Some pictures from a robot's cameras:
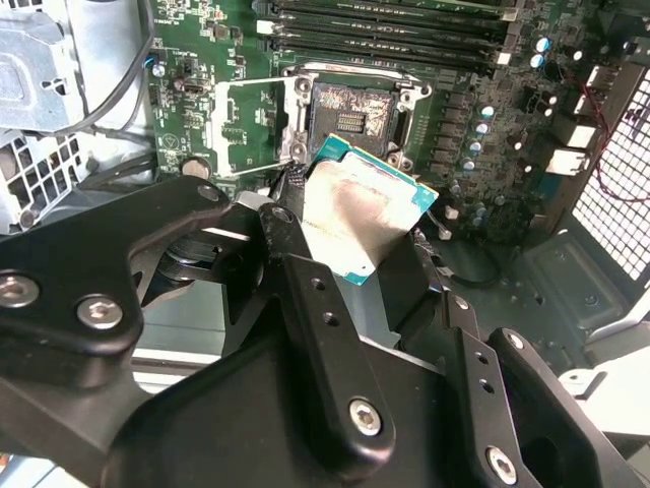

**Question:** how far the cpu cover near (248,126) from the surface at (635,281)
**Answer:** About 26.4 cm

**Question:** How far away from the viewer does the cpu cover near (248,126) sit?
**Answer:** About 29.3 cm

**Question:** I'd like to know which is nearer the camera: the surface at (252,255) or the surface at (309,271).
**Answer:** The surface at (309,271)

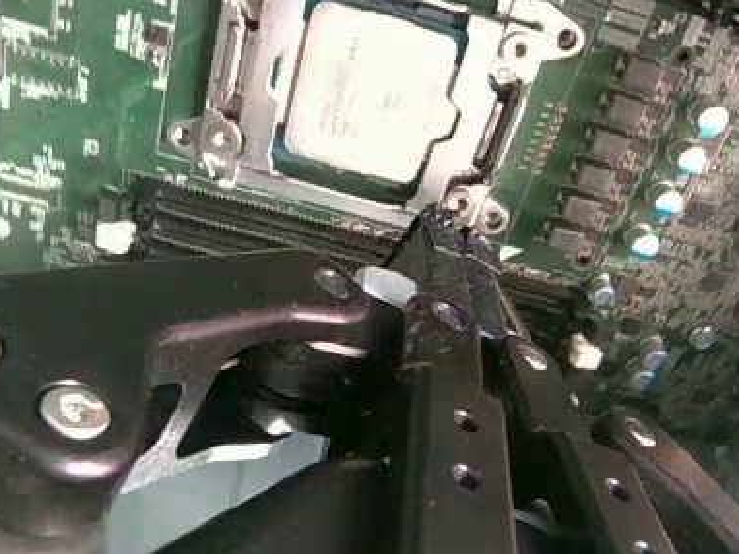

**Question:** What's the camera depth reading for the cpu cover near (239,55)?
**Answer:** About 20.4 cm

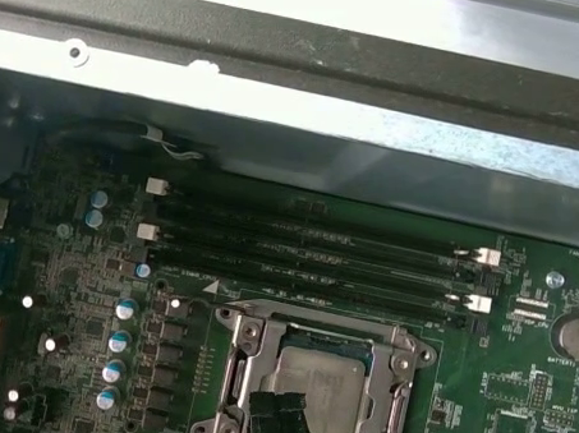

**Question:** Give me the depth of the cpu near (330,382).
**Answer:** About 22.6 cm

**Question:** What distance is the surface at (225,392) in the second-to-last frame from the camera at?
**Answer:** About 10.9 cm

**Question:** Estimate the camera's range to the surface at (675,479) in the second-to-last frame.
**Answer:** About 10.6 cm

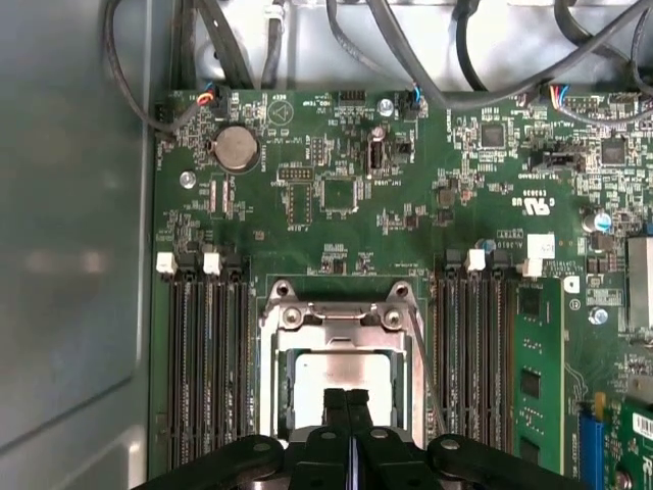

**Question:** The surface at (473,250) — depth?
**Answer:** About 17.3 cm

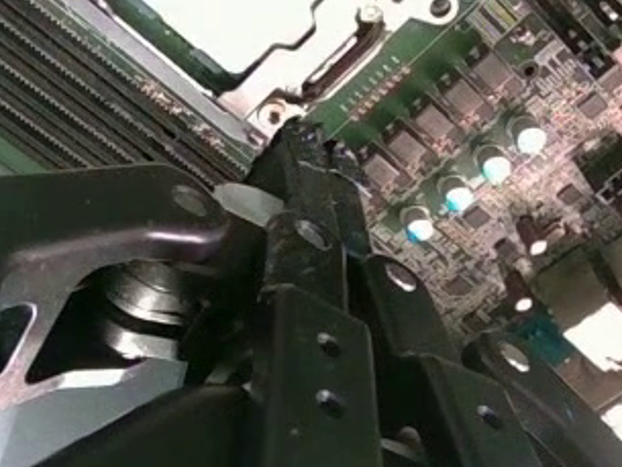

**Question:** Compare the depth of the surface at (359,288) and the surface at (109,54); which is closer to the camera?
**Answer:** The surface at (359,288)

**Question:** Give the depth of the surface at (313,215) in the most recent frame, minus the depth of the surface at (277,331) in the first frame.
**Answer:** 4.8 cm

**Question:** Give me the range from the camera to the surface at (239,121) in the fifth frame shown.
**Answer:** About 22.8 cm

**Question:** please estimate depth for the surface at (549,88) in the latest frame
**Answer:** About 22.9 cm

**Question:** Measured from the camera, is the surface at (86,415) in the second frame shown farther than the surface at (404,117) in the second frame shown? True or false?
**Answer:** False

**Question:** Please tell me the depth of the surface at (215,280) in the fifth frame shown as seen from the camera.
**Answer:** About 11.2 cm

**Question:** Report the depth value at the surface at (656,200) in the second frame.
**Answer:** About 21.8 cm

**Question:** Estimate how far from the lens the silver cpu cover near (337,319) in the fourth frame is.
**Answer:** About 18.4 cm

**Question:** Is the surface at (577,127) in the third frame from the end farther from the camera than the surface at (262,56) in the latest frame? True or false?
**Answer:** False

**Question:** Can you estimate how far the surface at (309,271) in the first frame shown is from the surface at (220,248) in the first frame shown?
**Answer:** About 3.0 cm

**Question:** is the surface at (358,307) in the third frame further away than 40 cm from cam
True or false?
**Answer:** False

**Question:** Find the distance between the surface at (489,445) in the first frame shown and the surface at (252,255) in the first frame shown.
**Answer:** About 7.0 cm

